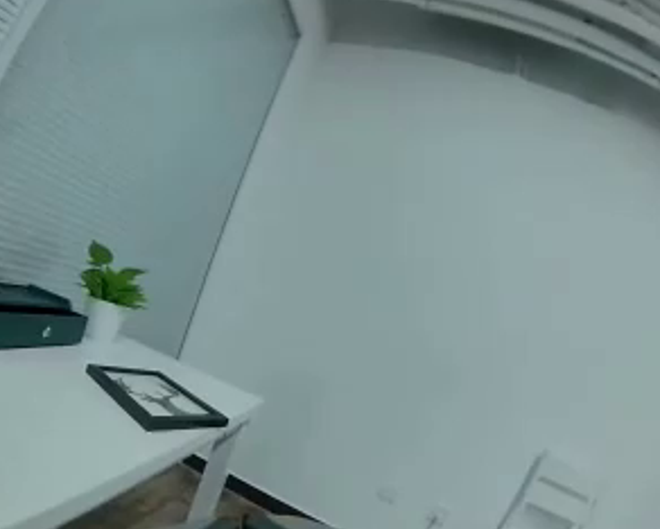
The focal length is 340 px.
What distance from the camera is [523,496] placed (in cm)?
124.0

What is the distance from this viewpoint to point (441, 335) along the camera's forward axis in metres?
1.465

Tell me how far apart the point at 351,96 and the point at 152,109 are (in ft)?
3.810

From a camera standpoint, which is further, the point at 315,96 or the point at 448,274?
the point at 315,96

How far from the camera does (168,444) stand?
1.034 feet

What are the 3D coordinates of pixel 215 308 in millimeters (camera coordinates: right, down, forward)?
(-527, 193, 1523)

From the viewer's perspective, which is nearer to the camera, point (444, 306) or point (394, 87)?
point (444, 306)

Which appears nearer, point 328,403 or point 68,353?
point 68,353

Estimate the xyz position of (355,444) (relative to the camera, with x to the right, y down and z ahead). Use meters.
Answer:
(0.143, 0.770, 1.369)

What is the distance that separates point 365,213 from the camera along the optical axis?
1.624 metres

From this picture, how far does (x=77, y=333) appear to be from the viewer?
52.6 cm

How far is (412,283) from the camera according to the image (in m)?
1.530

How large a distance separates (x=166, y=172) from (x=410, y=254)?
1.043 meters

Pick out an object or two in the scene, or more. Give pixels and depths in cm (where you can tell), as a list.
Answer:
- potted plant [111, 281]: 66.4 cm
- dark box [5, 310]

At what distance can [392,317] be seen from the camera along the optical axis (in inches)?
58.90

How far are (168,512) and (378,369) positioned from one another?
1.091 m

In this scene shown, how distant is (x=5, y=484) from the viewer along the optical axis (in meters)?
0.131

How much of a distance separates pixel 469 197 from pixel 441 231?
216 mm
